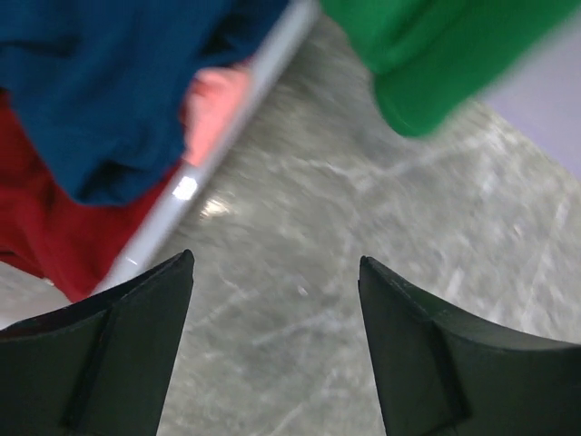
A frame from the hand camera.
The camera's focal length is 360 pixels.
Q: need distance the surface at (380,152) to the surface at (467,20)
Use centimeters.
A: 18.4 cm
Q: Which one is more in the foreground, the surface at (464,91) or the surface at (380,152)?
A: The surface at (464,91)
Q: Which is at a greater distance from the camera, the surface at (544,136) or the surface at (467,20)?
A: The surface at (544,136)
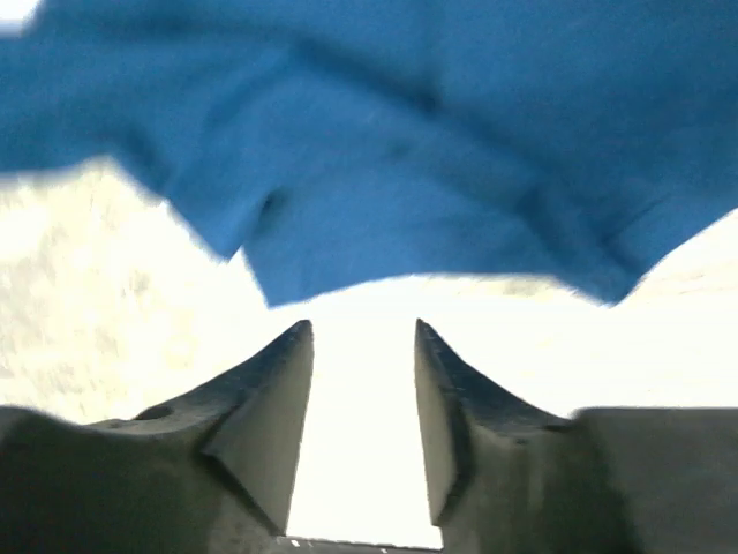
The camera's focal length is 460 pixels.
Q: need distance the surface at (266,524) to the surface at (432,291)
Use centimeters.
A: 16.2 cm
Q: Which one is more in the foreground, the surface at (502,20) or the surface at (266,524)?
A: The surface at (266,524)
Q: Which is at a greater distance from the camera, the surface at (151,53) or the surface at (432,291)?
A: The surface at (432,291)
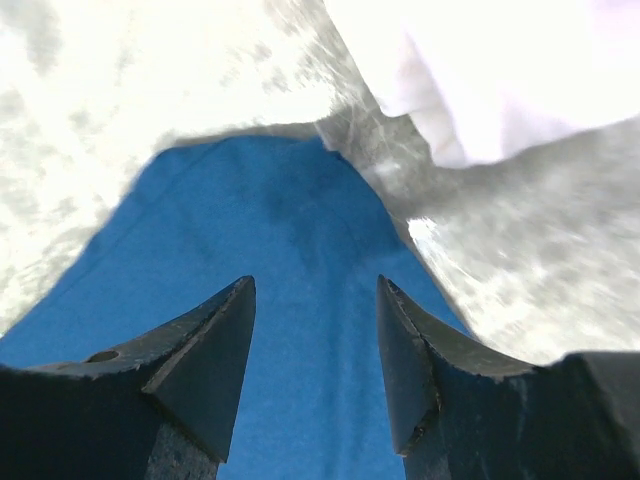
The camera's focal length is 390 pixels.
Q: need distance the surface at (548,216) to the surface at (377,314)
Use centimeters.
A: 7.5 cm
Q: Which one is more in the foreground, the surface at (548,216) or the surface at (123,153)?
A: The surface at (548,216)
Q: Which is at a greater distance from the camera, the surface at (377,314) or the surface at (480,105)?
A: The surface at (377,314)
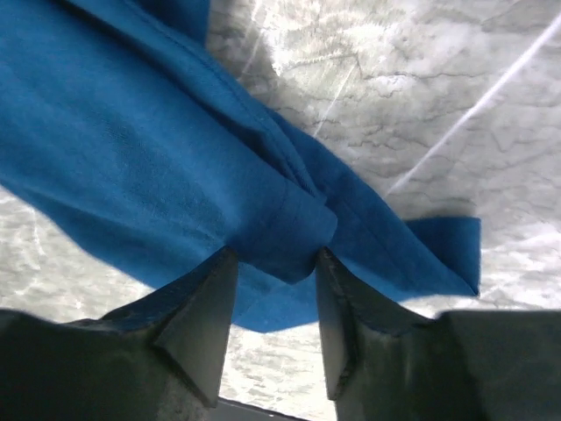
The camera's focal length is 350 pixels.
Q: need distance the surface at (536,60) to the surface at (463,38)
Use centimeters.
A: 2.3 cm
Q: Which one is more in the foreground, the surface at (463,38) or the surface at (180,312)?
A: The surface at (180,312)
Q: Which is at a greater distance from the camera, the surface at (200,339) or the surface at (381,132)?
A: The surface at (381,132)
